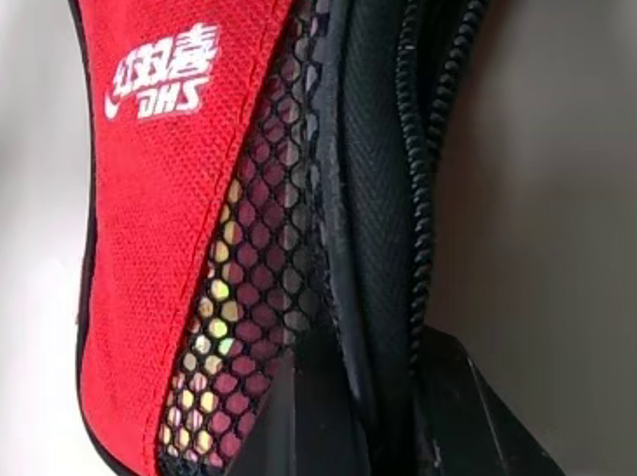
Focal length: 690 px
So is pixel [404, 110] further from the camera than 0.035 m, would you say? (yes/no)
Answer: Yes.
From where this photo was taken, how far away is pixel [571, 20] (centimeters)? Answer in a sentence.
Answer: From the lens, pixel [571, 20] is about 10.8 cm away.
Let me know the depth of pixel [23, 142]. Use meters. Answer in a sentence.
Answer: From the lens, pixel [23, 142] is about 0.252 m away.
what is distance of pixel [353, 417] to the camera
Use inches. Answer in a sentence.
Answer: In camera coordinates, pixel [353, 417] has a depth of 2.7 in.
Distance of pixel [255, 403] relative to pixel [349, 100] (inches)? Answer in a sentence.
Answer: Taking depth into account, pixel [349, 100] and pixel [255, 403] are 1.8 in apart.
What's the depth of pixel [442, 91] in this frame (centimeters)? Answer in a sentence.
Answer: Measured from the camera, pixel [442, 91] is 9.2 cm away.
